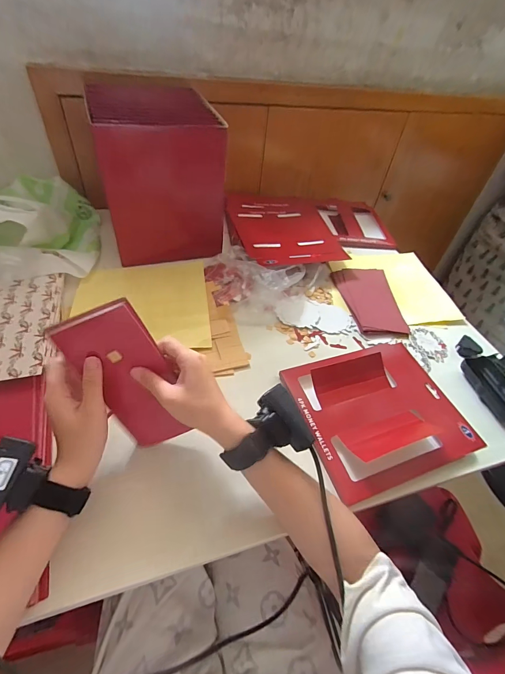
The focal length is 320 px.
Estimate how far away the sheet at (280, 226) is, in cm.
73.8
